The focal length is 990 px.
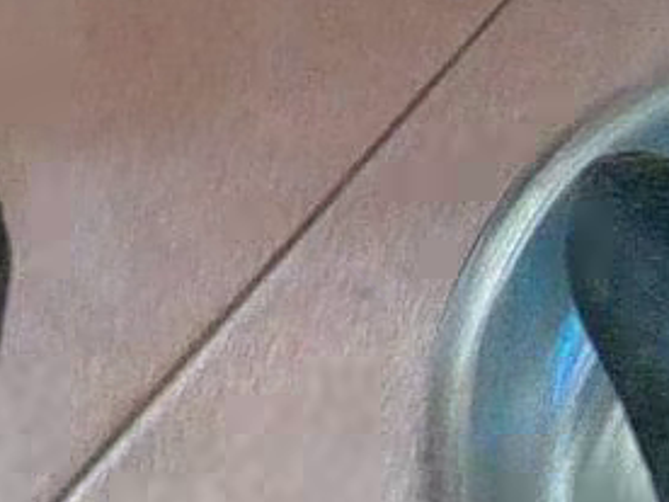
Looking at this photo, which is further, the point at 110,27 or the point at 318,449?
the point at 110,27

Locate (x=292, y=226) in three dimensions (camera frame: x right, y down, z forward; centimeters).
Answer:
(-0.8, -0.5, 18.2)

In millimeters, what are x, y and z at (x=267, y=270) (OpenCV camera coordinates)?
(-12, 3, 175)

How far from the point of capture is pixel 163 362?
0.16 metres

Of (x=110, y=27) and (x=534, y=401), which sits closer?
(x=534, y=401)

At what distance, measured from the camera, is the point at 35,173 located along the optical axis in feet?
0.62

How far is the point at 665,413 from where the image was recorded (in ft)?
0.28

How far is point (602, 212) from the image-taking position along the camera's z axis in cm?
9.8

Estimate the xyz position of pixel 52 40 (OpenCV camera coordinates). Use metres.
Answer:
(-0.064, -0.048, 0.214)

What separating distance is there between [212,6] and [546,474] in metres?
0.13

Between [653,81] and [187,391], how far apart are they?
0.12 m

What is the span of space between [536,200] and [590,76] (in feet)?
0.14

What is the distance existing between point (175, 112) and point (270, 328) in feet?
0.19

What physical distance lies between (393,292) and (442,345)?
0.047 feet

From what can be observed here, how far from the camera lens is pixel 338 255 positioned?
0.584ft

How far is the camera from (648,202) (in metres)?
0.09

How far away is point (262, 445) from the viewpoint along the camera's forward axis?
0.506ft

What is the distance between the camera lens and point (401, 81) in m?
0.21

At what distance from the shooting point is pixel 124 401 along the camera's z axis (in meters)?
0.16

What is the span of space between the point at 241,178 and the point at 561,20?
0.09 m
